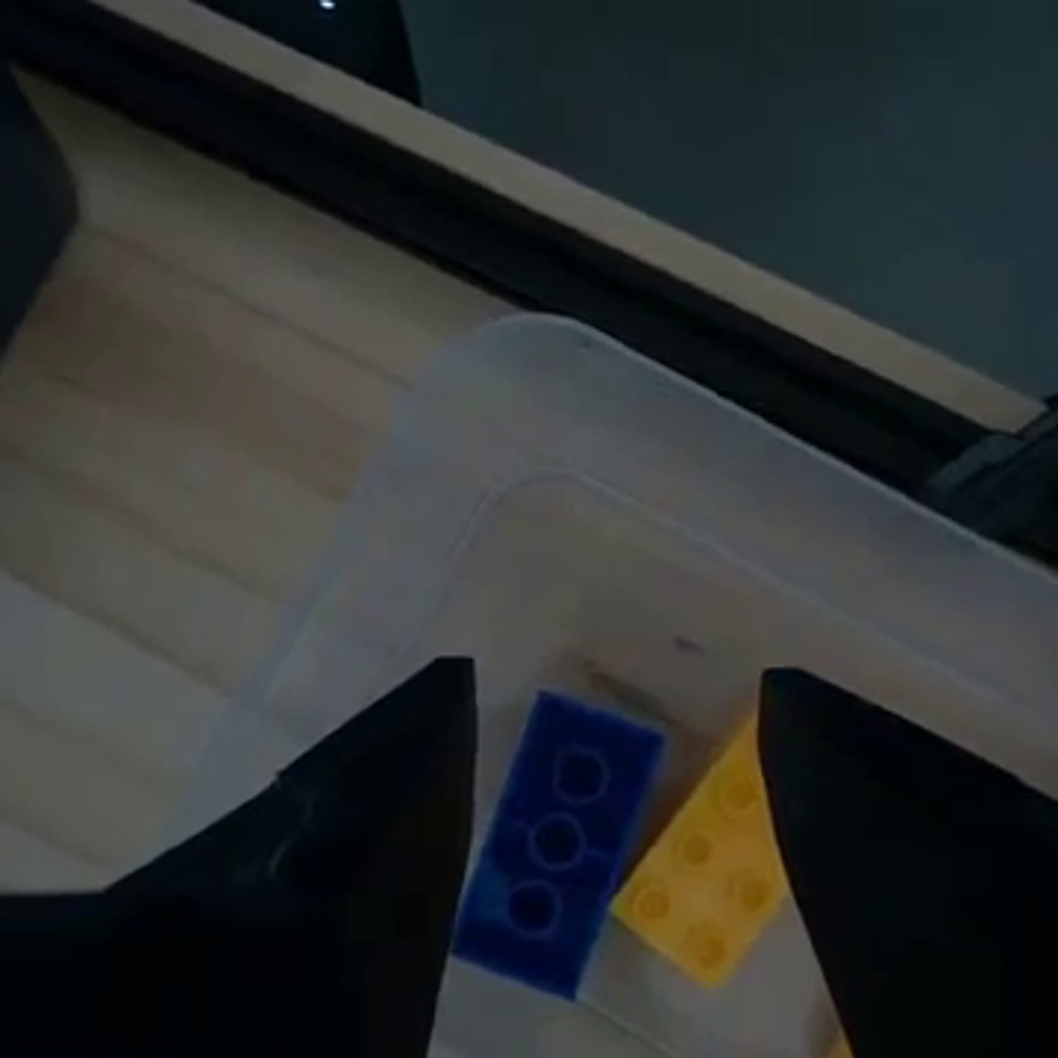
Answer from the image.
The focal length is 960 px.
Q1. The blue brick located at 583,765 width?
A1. about 3 cm

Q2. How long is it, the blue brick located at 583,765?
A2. about 6 cm

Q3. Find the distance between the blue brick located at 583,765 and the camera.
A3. about 23 cm

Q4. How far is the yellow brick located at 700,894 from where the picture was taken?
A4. about 22 cm

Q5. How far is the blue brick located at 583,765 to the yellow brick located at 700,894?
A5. about 4 cm

